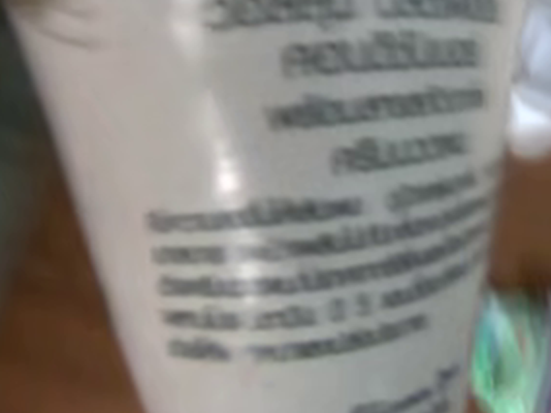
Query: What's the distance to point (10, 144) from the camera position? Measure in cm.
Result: 48.1 cm
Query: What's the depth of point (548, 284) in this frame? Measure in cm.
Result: 61.6 cm
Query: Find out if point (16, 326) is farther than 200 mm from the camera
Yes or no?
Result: Yes
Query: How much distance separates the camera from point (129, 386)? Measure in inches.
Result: 19.3 in
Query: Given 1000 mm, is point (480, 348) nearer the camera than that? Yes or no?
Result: Yes
